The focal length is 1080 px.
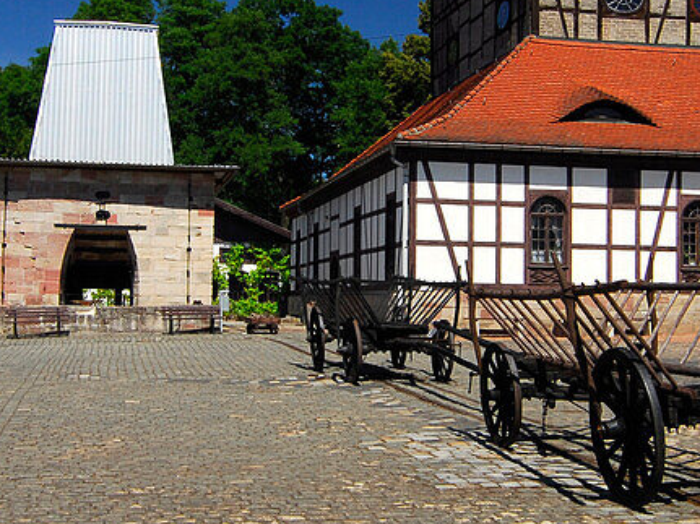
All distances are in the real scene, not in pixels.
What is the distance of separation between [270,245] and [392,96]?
9.38 meters

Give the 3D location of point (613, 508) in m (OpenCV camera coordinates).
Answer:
(1.82, 1.71, 7.55)

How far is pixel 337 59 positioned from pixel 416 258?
32003 millimetres

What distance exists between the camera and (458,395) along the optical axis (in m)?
14.7

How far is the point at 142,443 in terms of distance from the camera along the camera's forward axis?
10161 millimetres

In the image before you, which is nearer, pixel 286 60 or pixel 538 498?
pixel 538 498

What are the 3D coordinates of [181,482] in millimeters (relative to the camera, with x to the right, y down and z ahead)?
(-1285, 1677, 8262)

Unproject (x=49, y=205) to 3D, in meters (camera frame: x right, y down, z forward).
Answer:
(-9.06, -1.72, 32.52)

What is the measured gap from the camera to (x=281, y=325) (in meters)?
37.6

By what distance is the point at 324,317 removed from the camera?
60.1ft

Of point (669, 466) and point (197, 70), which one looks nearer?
point (669, 466)

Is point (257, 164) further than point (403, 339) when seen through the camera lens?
Yes

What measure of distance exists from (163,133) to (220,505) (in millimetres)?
28396

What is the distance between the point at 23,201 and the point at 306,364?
51.8 ft

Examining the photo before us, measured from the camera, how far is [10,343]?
1055 inches

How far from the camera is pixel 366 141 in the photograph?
51.1 m

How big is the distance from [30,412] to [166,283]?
68.6 ft

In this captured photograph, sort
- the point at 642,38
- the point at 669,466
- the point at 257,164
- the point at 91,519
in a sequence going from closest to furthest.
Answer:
1. the point at 91,519
2. the point at 669,466
3. the point at 642,38
4. the point at 257,164

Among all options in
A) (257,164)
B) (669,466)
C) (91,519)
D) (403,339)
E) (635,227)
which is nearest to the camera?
(91,519)

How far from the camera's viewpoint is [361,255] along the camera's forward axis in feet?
103

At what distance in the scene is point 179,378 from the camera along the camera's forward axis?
54.6 feet

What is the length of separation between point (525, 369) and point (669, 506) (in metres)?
2.46

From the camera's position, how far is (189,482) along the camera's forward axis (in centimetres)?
826
